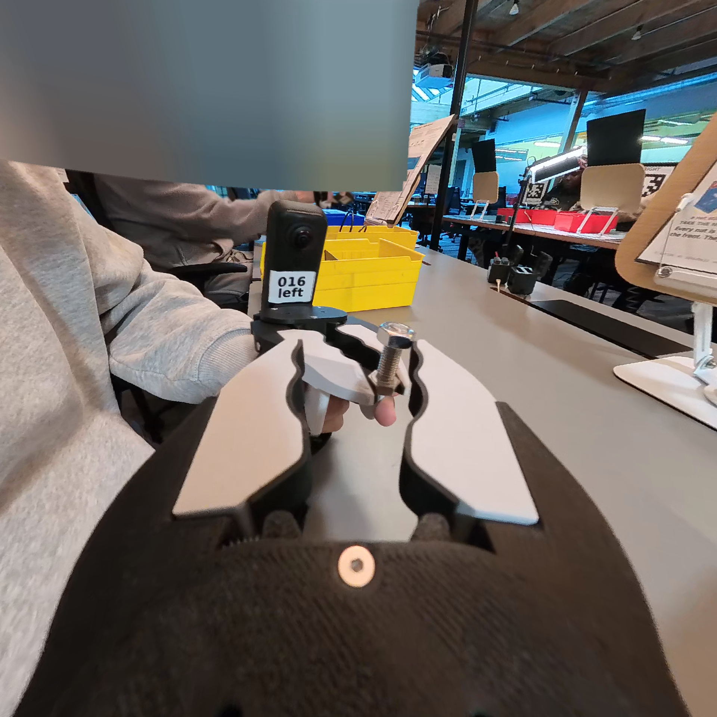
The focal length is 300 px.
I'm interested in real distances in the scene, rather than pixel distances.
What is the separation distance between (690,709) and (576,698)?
0.681 feet

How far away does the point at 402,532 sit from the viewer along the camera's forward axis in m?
0.214

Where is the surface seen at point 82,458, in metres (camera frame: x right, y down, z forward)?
(-0.199, 0.072, 0.218)

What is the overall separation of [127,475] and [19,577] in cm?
7.2

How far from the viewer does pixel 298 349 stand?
0.393ft

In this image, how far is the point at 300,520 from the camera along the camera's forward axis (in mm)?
218

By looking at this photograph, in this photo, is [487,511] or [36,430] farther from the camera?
[36,430]

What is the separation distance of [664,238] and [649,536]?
32.3cm

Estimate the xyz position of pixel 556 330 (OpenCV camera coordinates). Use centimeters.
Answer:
(35.4, -5.0, 53.7)

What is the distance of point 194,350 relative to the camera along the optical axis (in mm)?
300

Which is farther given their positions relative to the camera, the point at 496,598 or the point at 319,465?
the point at 319,465

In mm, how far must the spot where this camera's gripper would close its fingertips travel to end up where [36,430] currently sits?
232

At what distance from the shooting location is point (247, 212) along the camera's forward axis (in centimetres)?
92.5

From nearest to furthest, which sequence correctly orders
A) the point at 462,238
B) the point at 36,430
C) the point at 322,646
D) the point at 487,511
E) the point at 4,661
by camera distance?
the point at 322,646, the point at 487,511, the point at 4,661, the point at 36,430, the point at 462,238

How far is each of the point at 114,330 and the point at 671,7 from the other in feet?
24.188

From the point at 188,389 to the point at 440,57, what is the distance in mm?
6788

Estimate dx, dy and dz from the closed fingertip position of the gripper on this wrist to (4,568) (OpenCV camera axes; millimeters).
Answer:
(-175, 111, 3)

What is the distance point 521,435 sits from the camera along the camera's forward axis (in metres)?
0.082

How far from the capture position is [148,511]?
0.062 m

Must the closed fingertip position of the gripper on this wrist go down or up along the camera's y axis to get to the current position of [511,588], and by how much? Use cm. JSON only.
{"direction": "down", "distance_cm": 4.4}

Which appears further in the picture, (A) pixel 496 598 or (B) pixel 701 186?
(B) pixel 701 186

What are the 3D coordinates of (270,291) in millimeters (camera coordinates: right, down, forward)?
(-74, -57, 254)

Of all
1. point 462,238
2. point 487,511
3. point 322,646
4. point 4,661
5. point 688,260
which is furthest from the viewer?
point 462,238

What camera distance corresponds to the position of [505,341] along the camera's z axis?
19.46 inches

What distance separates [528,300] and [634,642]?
0.745 metres

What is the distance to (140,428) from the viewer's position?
109.5cm

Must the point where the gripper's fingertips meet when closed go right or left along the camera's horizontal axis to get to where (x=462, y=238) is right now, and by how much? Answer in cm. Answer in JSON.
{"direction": "right", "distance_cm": 110.9}
